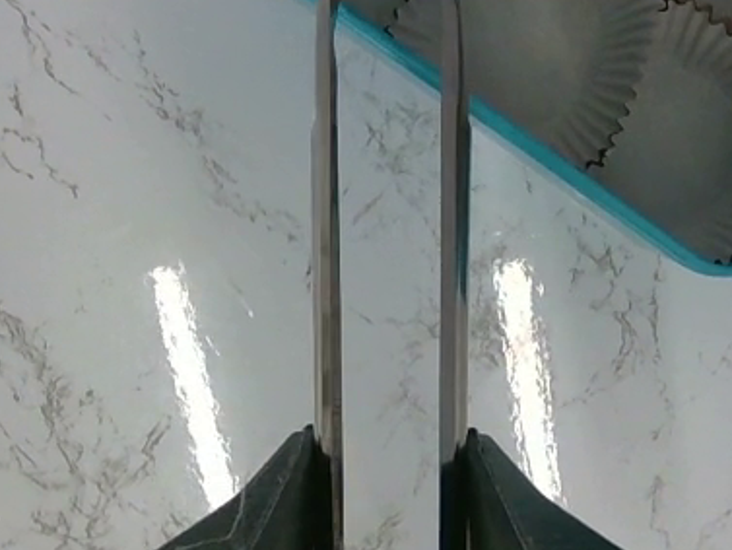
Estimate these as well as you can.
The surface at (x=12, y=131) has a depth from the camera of 27 cm.
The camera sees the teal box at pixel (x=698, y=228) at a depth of 23 cm.
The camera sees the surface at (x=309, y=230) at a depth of 26 cm.
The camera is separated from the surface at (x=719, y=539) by 27 cm.
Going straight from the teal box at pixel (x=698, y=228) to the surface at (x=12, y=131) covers 23 cm.
